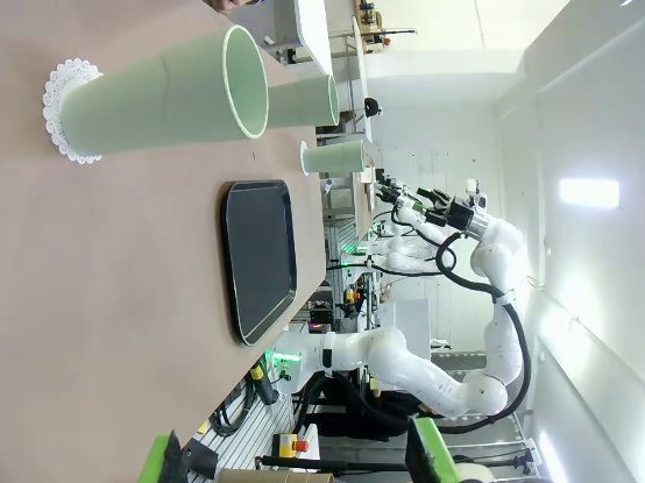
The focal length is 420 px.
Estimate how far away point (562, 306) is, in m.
3.24
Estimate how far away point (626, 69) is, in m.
1.92
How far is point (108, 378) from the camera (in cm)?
35.8
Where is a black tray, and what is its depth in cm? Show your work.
Pixel: (255, 206)
Opposite edges: (253, 181), (265, 331)
Size in the image = √((265 − 253)² + (331 − 181)²) = 150 px
True size ≈ 26.2 cm
Distance = focal length × true size / size in the image = 420 × 26.2 / 150 = 73.4 cm
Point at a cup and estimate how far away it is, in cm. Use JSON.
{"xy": [199, 92], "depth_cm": 25.1}
